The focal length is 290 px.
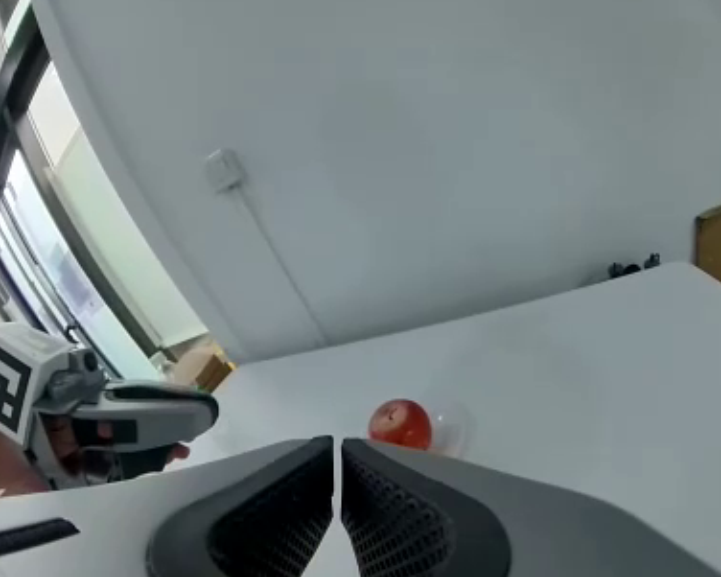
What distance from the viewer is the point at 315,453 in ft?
0.289

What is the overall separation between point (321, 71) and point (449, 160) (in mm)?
308

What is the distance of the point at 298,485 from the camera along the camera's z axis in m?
0.075

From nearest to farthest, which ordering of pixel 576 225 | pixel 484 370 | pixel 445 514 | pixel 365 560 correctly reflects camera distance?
pixel 445 514, pixel 365 560, pixel 484 370, pixel 576 225

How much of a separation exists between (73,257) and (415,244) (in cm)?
170.5

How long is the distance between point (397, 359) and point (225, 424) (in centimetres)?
43.2

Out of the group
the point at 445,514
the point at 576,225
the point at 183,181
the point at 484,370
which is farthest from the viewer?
the point at 183,181

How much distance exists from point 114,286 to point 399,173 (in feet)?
4.838

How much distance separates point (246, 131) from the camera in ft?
1.851

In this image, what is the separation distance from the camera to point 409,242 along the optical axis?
2.067 feet

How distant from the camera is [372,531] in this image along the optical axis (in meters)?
0.076

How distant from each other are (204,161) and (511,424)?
78.5cm

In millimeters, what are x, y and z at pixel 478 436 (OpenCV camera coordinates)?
(154, 189, 339)

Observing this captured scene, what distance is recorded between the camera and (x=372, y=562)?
73 mm

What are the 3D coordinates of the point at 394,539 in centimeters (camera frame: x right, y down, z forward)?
(1.1, 7.1, 6.7)

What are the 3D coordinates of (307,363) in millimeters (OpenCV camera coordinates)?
(-129, 185, 692)

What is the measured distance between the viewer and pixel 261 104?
1.757 feet

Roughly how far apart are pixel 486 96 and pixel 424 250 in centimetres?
33.4

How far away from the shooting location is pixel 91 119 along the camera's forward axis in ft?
1.812

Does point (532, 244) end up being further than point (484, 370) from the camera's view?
Yes

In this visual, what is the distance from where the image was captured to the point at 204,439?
0.576m

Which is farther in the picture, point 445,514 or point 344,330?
point 344,330

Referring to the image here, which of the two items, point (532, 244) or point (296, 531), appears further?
point (532, 244)
